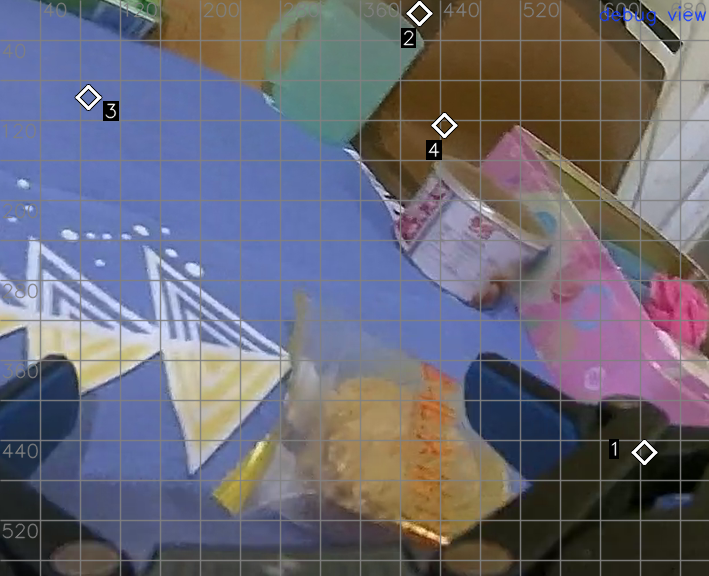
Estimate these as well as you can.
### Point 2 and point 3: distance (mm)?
They're about 317 millimetres apart.

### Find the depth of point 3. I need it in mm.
286 millimetres or so.

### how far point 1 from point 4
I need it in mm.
approx 524 millimetres

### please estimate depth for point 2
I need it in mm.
507 millimetres, roughly.

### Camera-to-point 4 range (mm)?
Its depth is about 576 millimetres.

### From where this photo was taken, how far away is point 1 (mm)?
Roughly 82 millimetres from the viewpoint.

